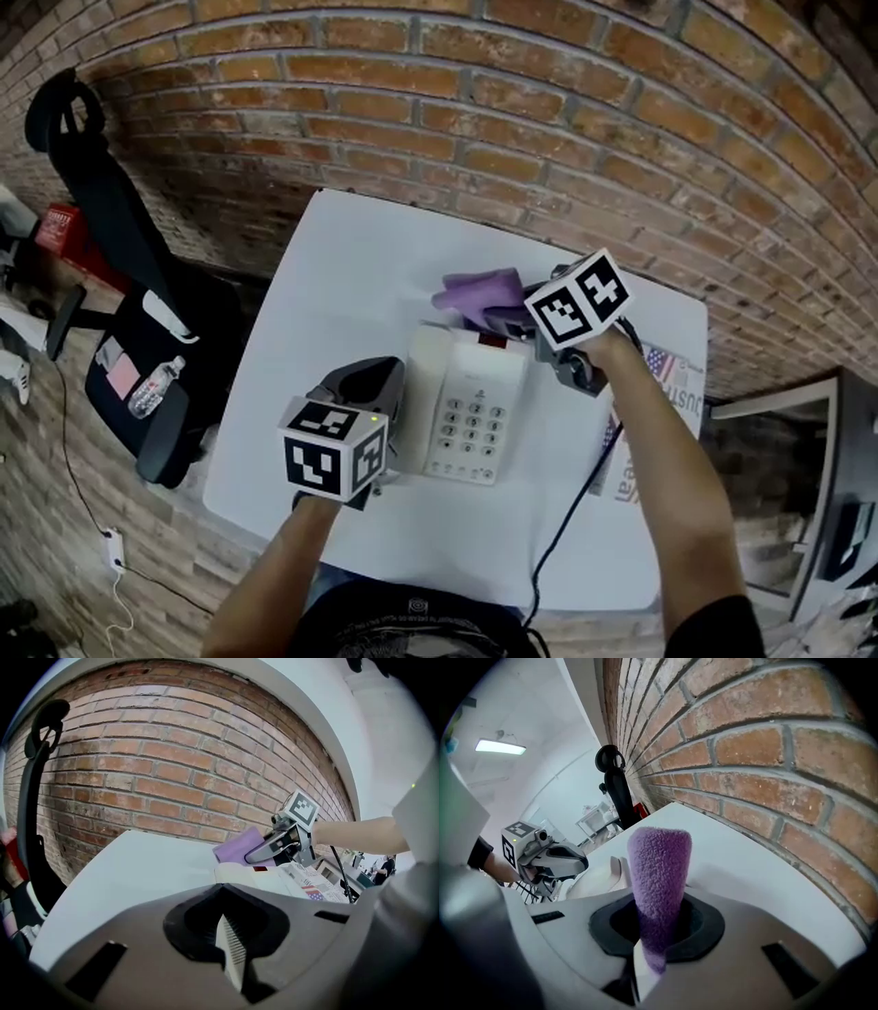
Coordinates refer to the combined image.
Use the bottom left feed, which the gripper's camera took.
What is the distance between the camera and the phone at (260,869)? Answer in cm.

Somewhere near 19.9 centimeters.

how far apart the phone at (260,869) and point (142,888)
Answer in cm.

About 23.3 centimeters apart.

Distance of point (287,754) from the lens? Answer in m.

That's 0.339 meters.

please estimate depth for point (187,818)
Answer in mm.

About 348 millimeters.

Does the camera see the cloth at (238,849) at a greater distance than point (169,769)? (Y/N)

N

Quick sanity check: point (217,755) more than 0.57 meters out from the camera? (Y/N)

N

